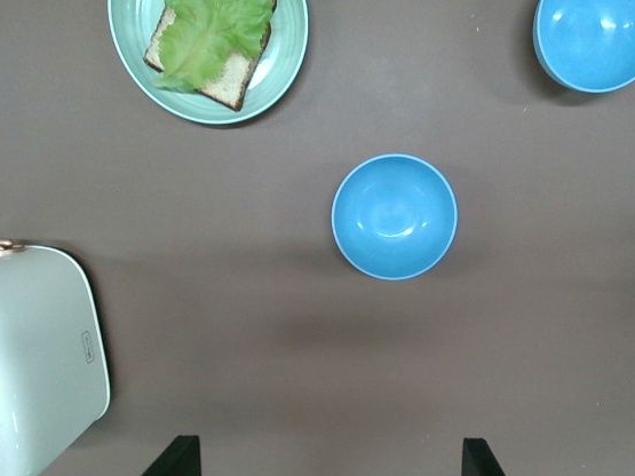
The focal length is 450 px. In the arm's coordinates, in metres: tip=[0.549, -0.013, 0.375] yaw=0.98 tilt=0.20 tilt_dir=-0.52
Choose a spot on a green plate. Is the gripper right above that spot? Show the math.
Green plate: pixel (284, 69)
Going straight down, the gripper lands at: (346, 250)
Gap right in the picture ~ -0.061 m
Gap up in the picture ~ 0.190 m
Picture right, in the arm's axes = (cos(yaw), sin(yaw)) = (cos(0.98), sin(0.98)) = (0.557, 0.830)
Picture up, in the arm's axes = (-sin(yaw), cos(yaw)) = (-0.830, 0.557)
Move = gap right * picture right + gap up * picture up = -0.061 * (0.557, 0.830) + 0.190 * (-0.830, 0.557) = (-0.192, 0.055) m
Target = tip + move = (0.549, -0.013) + (-0.192, 0.055) = (0.357, 0.042) m
Length of the move = sqrt((-0.192)**2 + 0.055**2) = 0.200 m
Lined up (within 0.02 m)? 0.200 >= 0.02, so no
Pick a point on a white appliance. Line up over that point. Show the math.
White appliance: pixel (45, 367)
Going straight down, the gripper lands at: (346, 250)
Gap right in the picture ~ -0.306 m
Gap up in the picture ~ -0.097 m
Picture right, in the arm's axes = (cos(yaw), sin(yaw)) = (cos(0.98), sin(0.98)) = (0.557, 0.830)
Picture up, in the arm's axes = (-sin(yaw), cos(yaw)) = (-0.830, 0.557)
Move = gap right * picture right + gap up * picture up = -0.306 * (0.557, 0.830) + (-0.097) * (-0.830, 0.557) = (-0.090, -0.308) m
Target = tip + move = (0.549, -0.013) + (-0.090, -0.308) = (0.459, -0.321) m
Length of the move = sqrt((-0.090)**2 + (-0.308)**2) = 0.321 m
Already lined up (within 0.02 m)? 0.321 >= 0.02, so no
